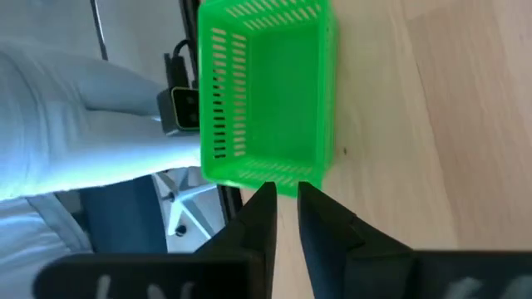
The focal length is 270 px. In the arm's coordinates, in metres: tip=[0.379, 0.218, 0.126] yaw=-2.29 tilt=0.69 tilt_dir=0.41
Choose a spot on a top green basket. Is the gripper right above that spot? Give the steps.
Top green basket: at (268, 37)
Spot straight below the gripper: (376, 159)
Offset right in the picture ≈ -0.097 m
Offset up in the picture ≈ 0.109 m
Picture right, in the arm's axes = (cos(yaw), sin(yaw)) = (cos(-2.29), sin(-2.29)) = (-0.659, -0.752)
Picture up, in the arm's axes = (-sin(yaw), cos(yaw)) = (0.752, -0.659)
Move = offset right × picture right + offset up × picture up = -0.097 × (-0.659, -0.752) + 0.109 × (0.752, -0.659) = (0.146, 0.001) m
Target = tip + move = (0.379, 0.218) + (0.146, 0.001) = (0.525, 0.219) m
Length of the move = √(0.146² + 0.001²) = 0.146 m
Lined up (within 0.02 m)? 0.146 ≥ 0.02, so no
